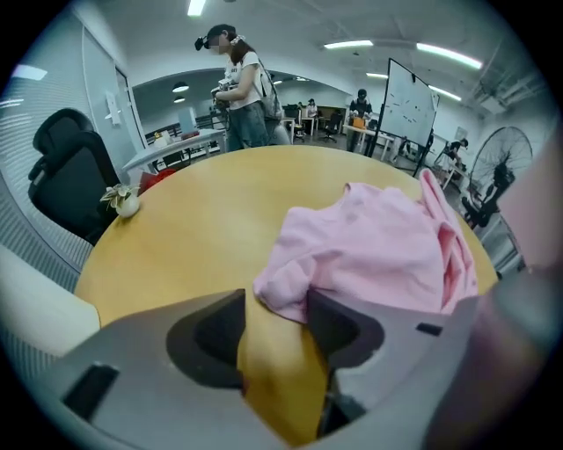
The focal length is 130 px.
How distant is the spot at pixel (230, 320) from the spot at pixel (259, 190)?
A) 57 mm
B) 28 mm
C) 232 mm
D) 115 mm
C
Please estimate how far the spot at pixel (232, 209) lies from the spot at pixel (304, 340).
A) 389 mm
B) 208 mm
B
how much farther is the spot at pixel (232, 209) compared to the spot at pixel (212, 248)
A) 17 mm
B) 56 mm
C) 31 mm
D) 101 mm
B
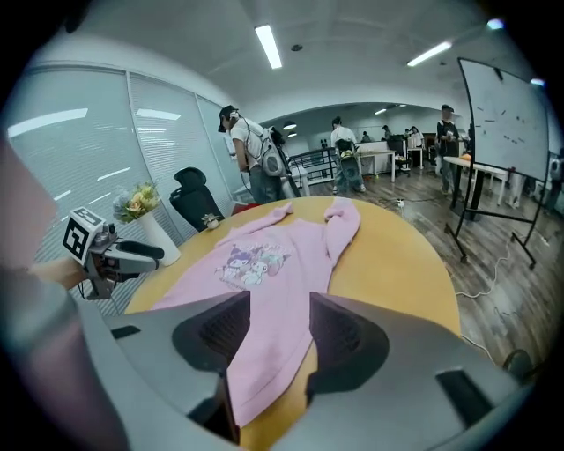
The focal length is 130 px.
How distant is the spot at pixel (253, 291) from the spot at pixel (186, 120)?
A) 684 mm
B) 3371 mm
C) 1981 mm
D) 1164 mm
C
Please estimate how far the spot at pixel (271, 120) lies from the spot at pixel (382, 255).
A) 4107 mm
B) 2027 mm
A
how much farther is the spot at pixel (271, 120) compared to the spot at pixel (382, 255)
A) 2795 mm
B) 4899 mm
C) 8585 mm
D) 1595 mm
A
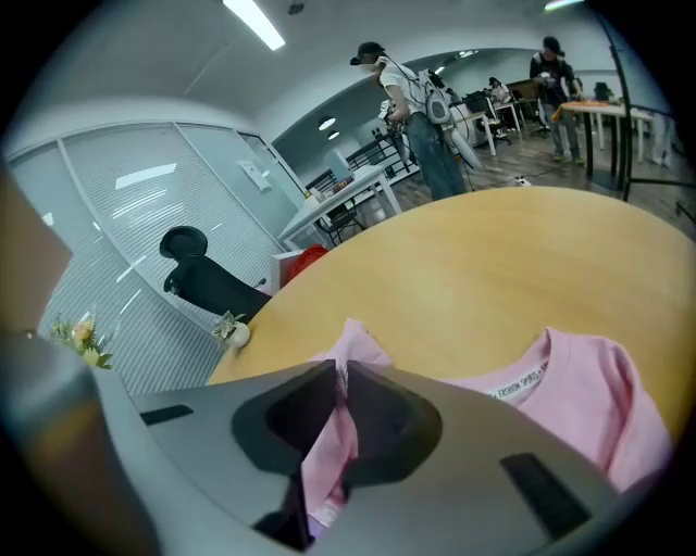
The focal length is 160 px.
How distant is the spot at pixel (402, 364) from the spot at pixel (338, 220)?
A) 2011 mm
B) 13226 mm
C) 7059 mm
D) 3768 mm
A
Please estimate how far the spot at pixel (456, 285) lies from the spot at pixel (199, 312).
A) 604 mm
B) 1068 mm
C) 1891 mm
B
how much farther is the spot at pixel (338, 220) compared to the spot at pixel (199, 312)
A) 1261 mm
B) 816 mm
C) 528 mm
A
